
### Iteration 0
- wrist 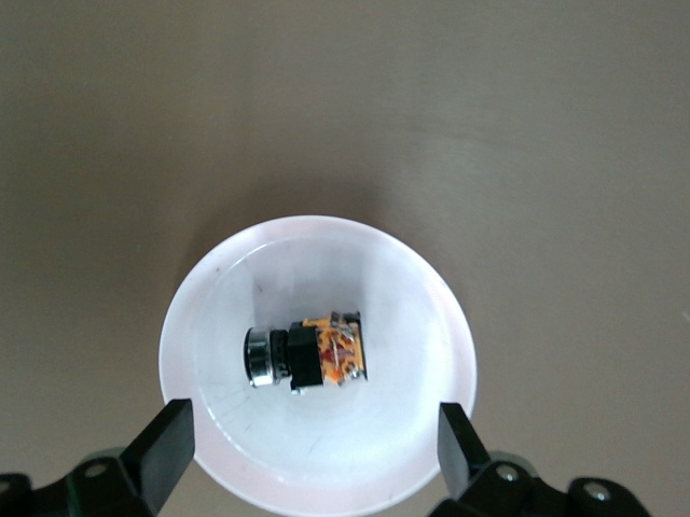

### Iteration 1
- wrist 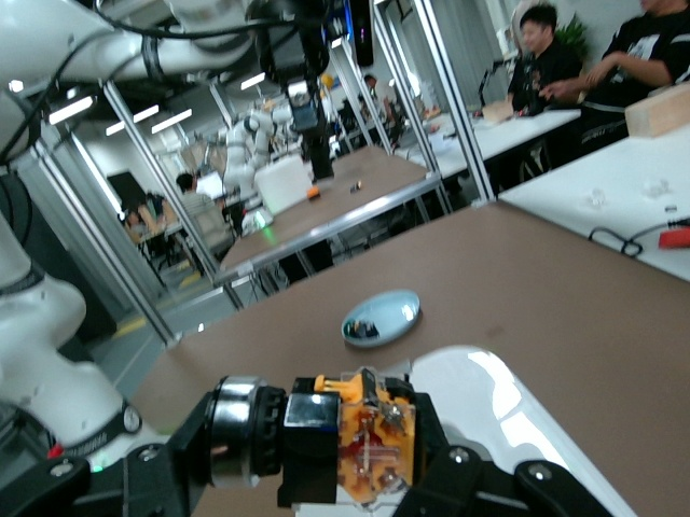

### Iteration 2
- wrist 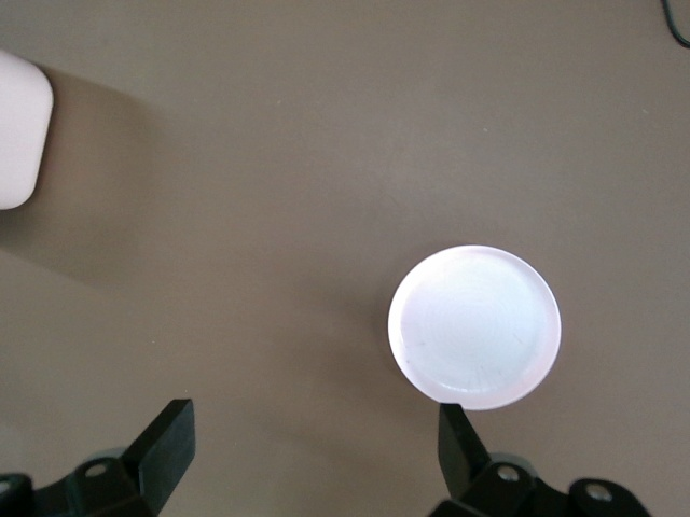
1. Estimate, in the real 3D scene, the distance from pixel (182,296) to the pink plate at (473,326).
~14.3 inches
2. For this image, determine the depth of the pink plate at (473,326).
About 18.7 inches.
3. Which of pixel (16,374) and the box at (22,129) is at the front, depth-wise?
That's the box at (22,129).
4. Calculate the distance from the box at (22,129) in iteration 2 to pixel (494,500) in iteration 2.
Close to 24.5 inches.
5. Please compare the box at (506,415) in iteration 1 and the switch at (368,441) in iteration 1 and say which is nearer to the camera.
The switch, it seems.
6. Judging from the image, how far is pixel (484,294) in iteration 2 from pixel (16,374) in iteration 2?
The distance is about 25.7 inches.
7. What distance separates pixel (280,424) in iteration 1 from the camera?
That's 5.1 inches.
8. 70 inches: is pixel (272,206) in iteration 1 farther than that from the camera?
yep
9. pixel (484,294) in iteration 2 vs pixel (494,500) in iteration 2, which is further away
The more distant is pixel (484,294) in iteration 2.
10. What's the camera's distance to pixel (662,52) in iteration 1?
The depth is 86.2 inches.
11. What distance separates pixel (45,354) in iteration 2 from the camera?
Roughly 22.9 inches from the viewpoint.
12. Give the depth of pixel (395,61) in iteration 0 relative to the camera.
Close to 9.1 inches.
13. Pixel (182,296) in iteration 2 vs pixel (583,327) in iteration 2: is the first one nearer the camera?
nope
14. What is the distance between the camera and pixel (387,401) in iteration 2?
Estimated at 19.7 inches.
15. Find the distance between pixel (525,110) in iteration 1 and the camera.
Approximately 96.0 inches.
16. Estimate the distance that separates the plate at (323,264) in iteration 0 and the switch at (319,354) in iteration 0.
Close to 2.1 inches.
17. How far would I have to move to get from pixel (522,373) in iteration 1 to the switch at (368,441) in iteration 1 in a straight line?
About 22.4 inches apart.
